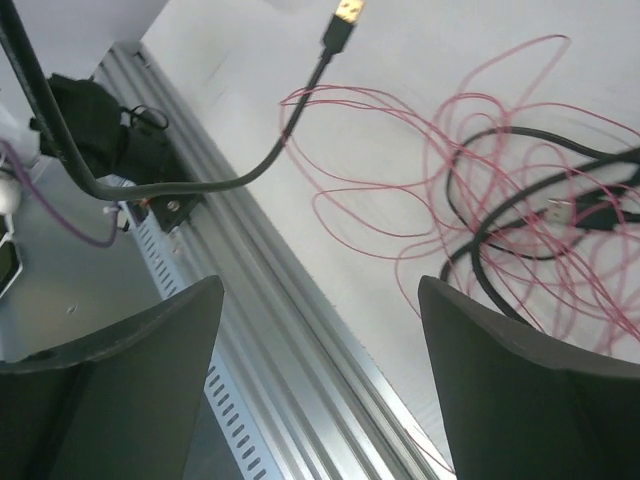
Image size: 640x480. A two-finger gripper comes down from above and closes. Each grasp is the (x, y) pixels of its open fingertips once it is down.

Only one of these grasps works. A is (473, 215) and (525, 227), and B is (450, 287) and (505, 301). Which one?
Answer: A

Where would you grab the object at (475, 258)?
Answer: [[465, 229], [515, 239]]

